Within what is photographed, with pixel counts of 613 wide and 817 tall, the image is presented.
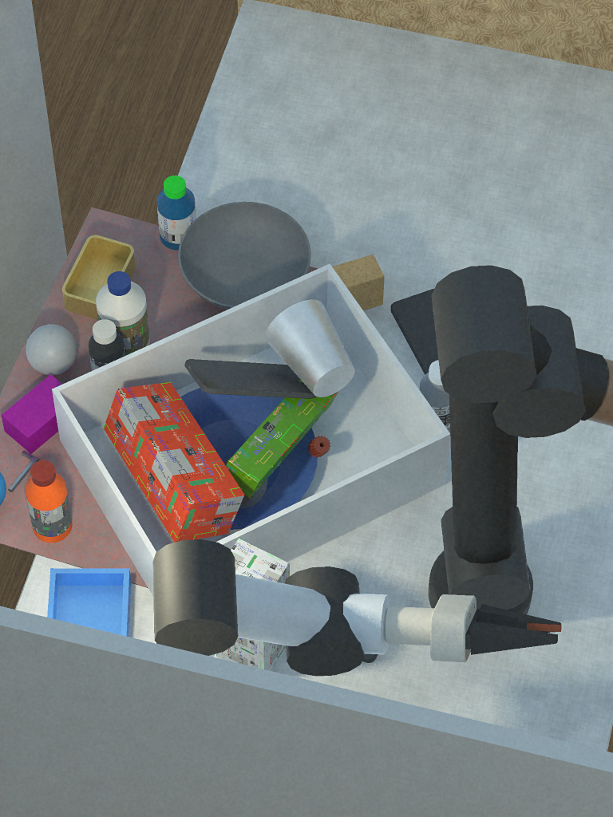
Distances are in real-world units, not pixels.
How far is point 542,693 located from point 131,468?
1.899ft

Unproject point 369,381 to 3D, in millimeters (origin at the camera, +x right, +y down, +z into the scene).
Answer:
(83, -35, 2944)

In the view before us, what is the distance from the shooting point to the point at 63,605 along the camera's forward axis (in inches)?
108.87

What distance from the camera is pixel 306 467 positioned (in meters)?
2.856

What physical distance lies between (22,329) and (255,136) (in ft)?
2.725

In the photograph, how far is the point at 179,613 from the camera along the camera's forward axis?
2242mm

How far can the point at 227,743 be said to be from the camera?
7.518ft

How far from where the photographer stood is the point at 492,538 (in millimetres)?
2590

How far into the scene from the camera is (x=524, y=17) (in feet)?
10.522

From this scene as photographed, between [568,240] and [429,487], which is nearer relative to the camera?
[429,487]

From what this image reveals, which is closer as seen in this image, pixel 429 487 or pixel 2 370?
pixel 429 487

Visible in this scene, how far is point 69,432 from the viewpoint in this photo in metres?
2.818

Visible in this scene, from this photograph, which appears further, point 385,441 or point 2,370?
point 2,370

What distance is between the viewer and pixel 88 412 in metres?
2.871

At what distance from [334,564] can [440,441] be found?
205mm

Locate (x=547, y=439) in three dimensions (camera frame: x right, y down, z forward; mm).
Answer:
(313, 40, 2908)

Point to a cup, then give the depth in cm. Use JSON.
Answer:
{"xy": [311, 347], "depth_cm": 280.9}

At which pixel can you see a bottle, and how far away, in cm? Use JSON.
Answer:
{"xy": [48, 503], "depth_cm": 273.8}

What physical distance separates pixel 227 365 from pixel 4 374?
104.4cm
